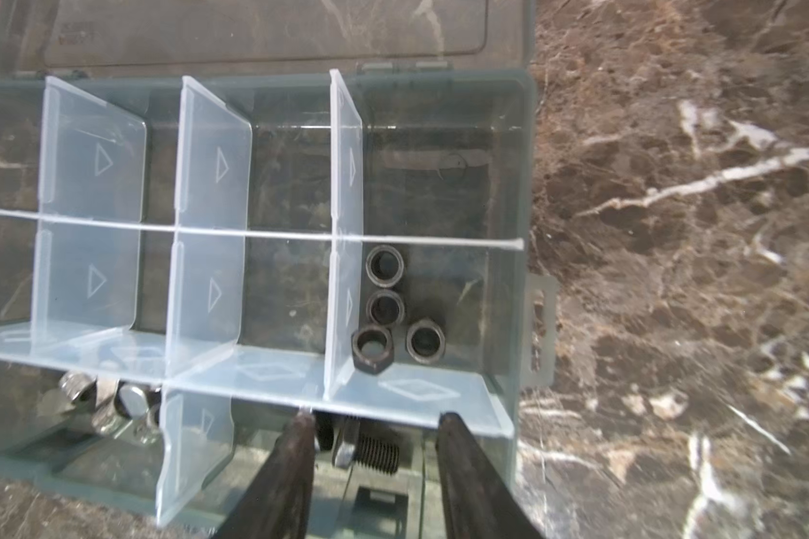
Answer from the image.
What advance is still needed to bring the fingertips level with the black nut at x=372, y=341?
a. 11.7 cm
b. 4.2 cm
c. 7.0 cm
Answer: c.
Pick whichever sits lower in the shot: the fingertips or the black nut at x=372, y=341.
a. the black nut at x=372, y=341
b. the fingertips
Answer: b.
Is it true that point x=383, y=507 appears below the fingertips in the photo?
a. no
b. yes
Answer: b.
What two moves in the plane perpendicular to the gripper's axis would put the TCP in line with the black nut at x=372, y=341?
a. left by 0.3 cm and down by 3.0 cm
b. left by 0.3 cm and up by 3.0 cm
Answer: a.
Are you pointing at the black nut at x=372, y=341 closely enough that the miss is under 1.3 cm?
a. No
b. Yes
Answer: a.
